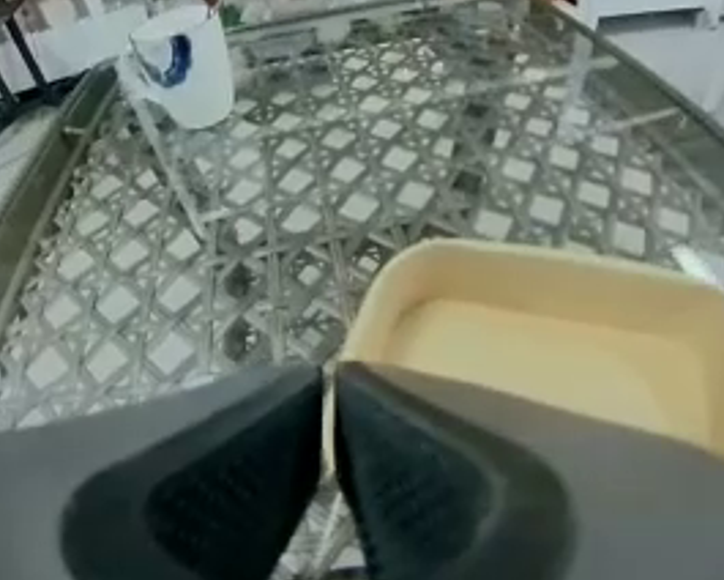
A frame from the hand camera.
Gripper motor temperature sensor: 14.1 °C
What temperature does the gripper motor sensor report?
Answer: The gripper motor sensor reports 14.1 °C.
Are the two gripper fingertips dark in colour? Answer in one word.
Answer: Yes
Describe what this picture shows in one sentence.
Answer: A gripper with two dark fingertips is held above a glass surface over a woven lattice, with a pale yellow tray on the right and a white mug with a blue mark at the upper left.
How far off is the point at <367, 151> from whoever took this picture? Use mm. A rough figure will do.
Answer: 313 mm.
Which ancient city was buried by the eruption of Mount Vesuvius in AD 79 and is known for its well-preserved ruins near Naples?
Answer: The city was Pompeii.
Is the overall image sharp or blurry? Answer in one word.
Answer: Blurry
